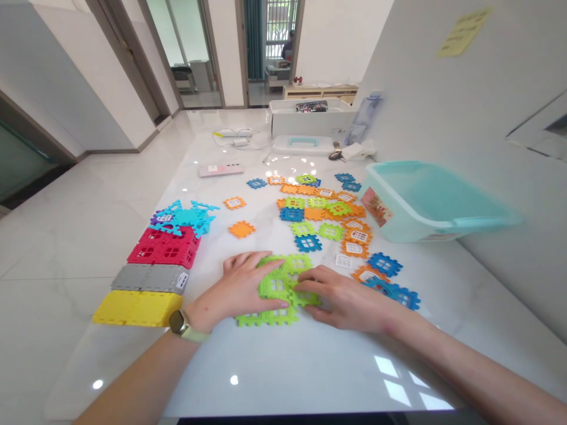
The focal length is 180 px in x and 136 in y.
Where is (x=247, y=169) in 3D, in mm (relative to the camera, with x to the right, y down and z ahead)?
(-128, -198, 619)

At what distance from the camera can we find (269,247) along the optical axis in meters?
0.394

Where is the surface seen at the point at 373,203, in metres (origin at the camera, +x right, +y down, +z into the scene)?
(0.209, -0.029, 0.468)

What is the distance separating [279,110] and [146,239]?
91.7 cm

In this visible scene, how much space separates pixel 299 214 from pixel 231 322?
31.1 centimetres

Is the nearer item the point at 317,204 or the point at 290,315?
the point at 290,315

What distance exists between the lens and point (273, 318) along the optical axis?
0.964 ft

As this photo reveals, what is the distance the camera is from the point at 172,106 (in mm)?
2939

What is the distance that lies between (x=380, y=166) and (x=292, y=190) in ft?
0.738

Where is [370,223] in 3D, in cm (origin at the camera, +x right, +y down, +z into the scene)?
(20.3, 3.4, 46.7)

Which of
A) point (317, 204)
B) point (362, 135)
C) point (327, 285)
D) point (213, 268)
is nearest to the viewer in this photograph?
point (327, 285)

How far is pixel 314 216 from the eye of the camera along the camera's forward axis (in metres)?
0.470

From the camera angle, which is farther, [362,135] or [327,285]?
[362,135]

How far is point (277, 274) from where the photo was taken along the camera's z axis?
0.347 m

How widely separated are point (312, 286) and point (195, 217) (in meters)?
0.280

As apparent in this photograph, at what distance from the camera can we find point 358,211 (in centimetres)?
48.9

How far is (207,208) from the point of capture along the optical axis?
1.317 feet

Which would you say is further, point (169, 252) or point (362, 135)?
point (362, 135)

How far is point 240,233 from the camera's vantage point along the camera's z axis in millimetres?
412

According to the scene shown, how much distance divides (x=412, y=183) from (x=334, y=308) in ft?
1.395

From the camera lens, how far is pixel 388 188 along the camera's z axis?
1.296 feet

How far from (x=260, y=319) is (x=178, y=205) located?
13.28 inches

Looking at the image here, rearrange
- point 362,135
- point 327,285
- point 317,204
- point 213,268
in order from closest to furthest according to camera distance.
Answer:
1. point 327,285
2. point 213,268
3. point 317,204
4. point 362,135
